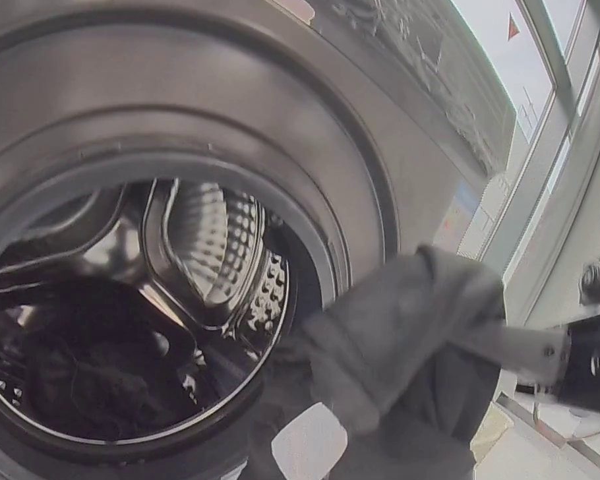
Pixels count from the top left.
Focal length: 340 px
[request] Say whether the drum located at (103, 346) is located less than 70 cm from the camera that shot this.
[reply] yes
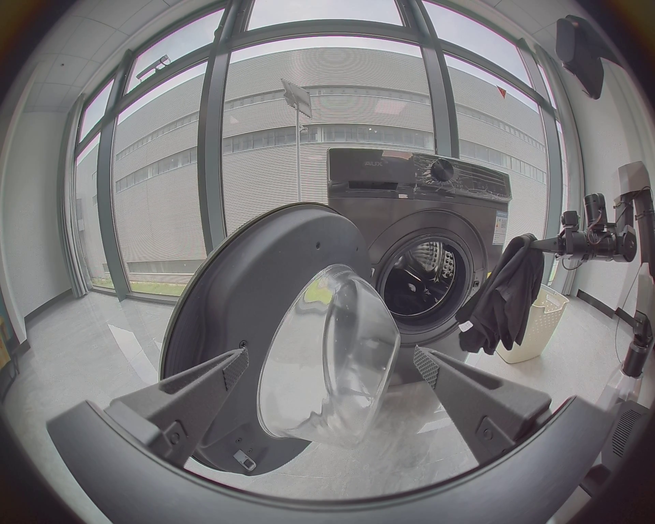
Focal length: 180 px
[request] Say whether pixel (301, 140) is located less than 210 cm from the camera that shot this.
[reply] yes
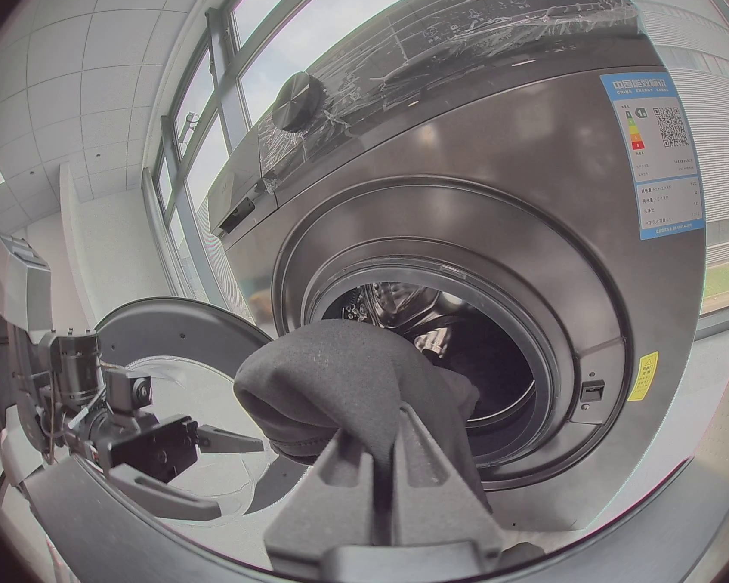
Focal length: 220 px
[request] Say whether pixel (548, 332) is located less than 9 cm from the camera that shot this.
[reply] no
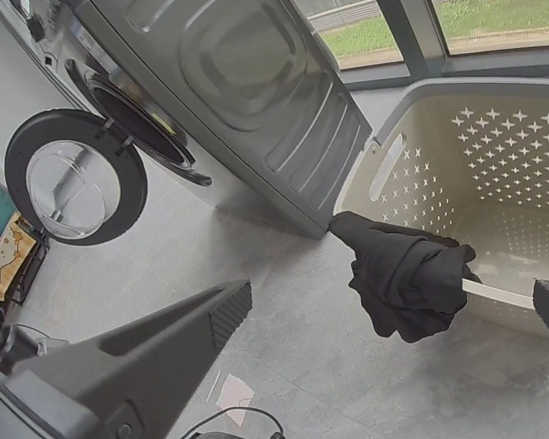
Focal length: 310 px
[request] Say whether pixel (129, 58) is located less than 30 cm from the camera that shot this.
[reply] no
